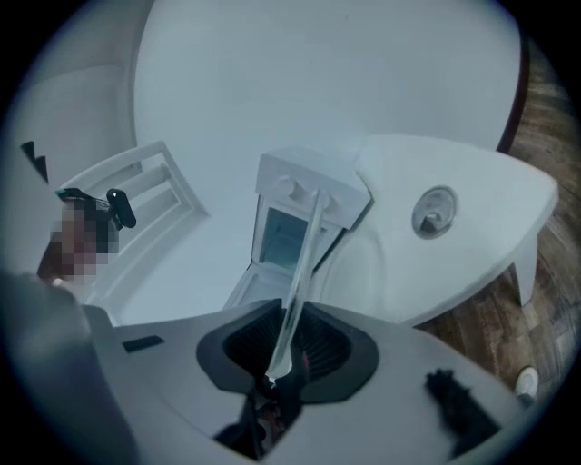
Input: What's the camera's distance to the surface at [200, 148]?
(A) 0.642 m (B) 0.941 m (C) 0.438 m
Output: (A) 0.642 m
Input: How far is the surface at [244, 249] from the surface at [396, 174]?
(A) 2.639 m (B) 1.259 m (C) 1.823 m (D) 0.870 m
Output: (D) 0.870 m
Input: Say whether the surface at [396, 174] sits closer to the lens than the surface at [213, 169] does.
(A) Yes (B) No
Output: (A) Yes
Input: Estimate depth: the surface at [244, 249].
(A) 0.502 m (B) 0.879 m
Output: (B) 0.879 m
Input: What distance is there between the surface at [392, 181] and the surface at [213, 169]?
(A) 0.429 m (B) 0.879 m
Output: (B) 0.879 m
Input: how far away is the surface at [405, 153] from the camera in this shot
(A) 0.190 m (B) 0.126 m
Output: (A) 0.190 m
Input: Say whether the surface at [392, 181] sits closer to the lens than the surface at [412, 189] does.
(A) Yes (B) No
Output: (B) No
